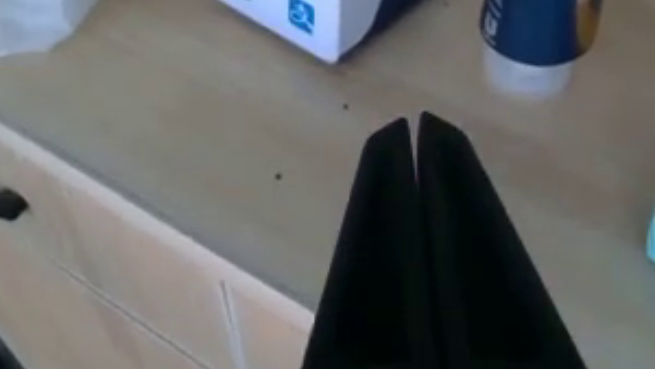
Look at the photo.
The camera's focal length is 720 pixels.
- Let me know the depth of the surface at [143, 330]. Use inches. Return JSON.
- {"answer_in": 18.3}
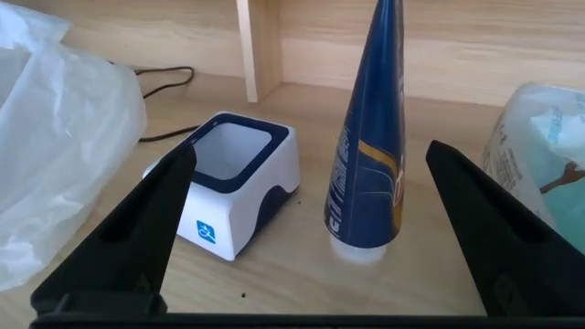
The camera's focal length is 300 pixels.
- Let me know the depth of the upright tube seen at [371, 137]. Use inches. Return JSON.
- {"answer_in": 5.8}
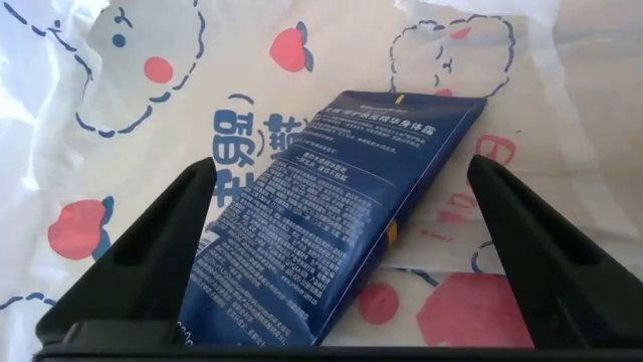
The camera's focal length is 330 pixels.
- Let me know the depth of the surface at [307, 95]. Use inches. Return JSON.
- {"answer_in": 8.1}
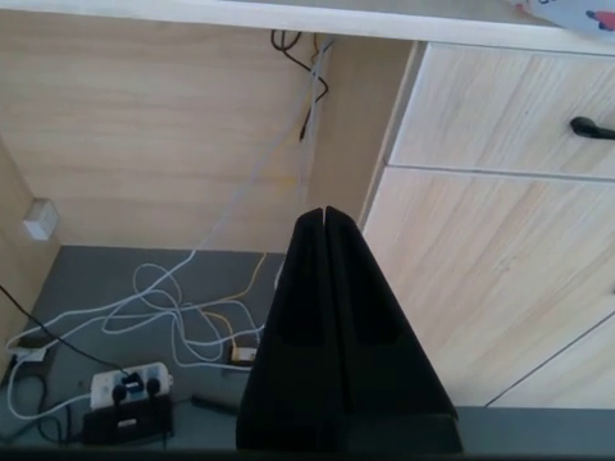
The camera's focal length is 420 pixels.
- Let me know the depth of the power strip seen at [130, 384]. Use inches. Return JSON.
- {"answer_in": 36.8}
